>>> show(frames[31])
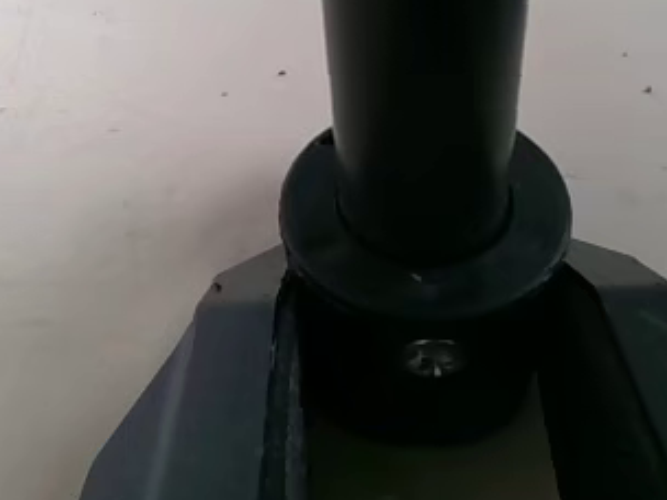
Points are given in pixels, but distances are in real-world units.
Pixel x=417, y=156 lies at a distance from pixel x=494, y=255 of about 13mm.
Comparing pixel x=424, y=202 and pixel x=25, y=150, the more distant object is pixel x=25, y=150.
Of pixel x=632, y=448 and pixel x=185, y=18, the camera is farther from pixel x=185, y=18.
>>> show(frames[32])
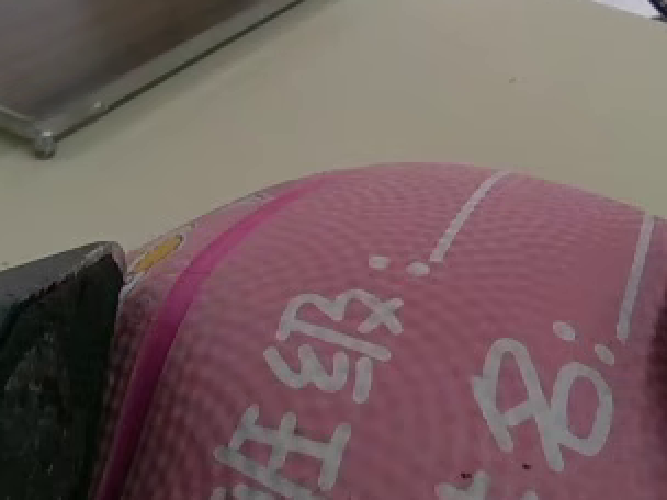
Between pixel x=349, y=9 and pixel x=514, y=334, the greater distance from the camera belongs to pixel x=349, y=9.
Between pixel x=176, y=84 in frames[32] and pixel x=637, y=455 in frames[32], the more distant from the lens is pixel x=176, y=84 in frames[32].
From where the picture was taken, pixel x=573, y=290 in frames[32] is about 94mm away.
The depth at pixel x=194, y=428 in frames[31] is 66mm.
